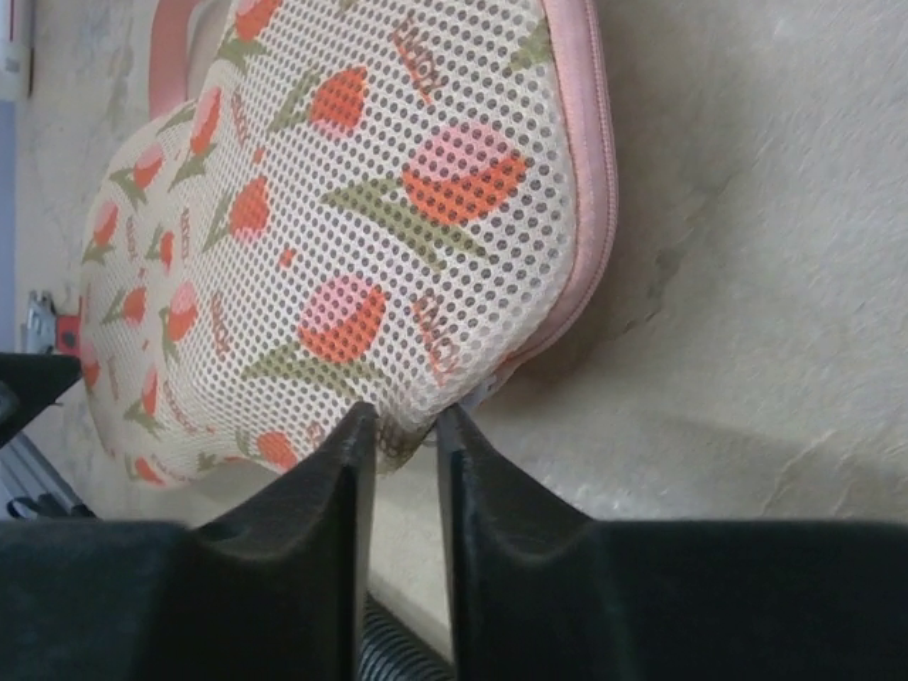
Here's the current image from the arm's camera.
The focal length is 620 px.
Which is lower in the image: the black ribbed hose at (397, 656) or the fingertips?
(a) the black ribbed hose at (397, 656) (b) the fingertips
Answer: (a) the black ribbed hose at (397, 656)
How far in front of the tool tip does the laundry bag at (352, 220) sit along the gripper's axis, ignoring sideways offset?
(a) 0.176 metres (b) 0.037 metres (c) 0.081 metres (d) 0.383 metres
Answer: (b) 0.037 metres
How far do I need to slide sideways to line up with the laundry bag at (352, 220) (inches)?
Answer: left: 0.5 inches
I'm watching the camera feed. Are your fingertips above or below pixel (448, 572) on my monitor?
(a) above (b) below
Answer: (a) above
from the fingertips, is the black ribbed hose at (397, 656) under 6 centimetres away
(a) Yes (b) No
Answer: (b) No
